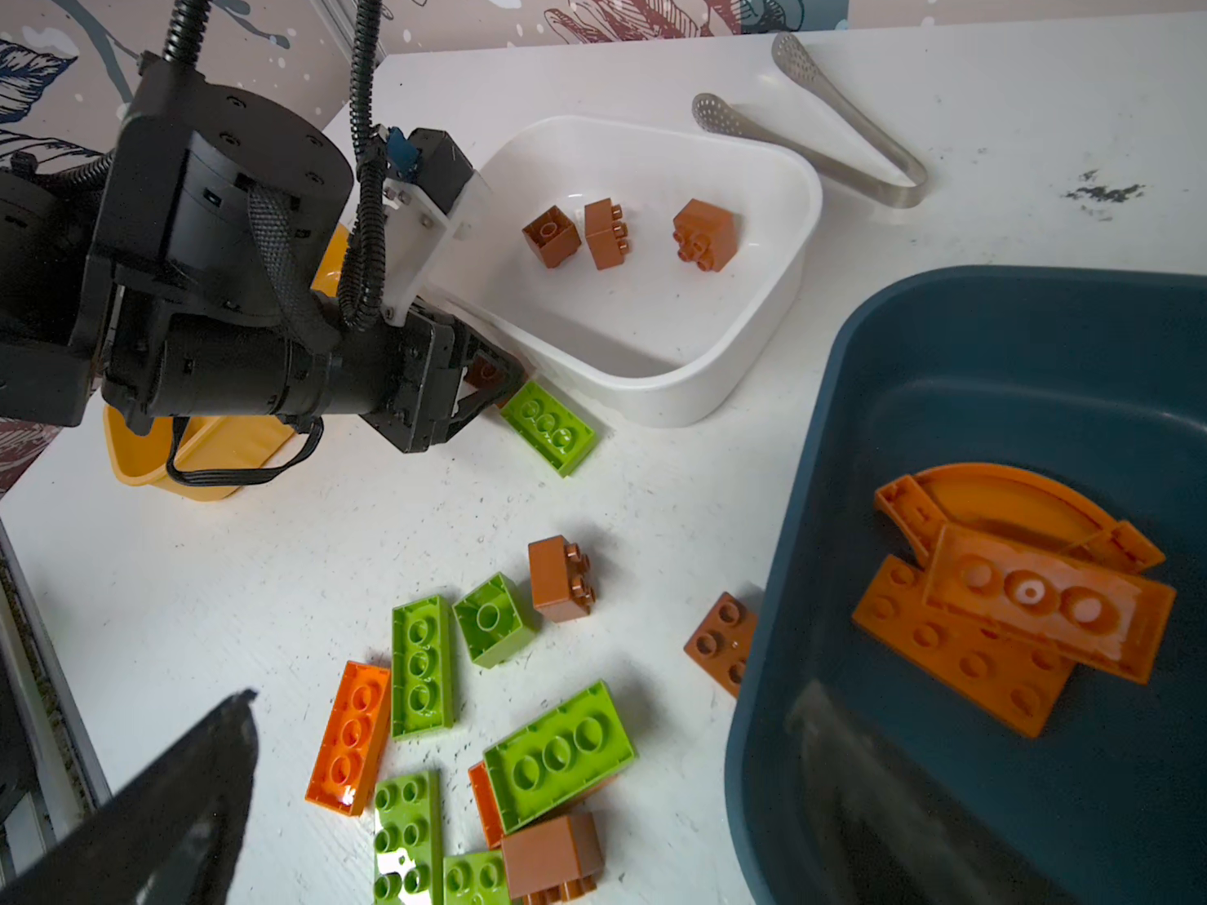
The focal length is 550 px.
Ignoring the half of the frame that the part of the dark teal plastic tub seen at (1129, 383) is missing from, which half remains to look at, right or left?
a) left b) right
Answer:
b
Is the part of the dark teal plastic tub seen at (1129, 383) lost if only the right half of the frame is kept?
a) no b) yes
Answer:
a
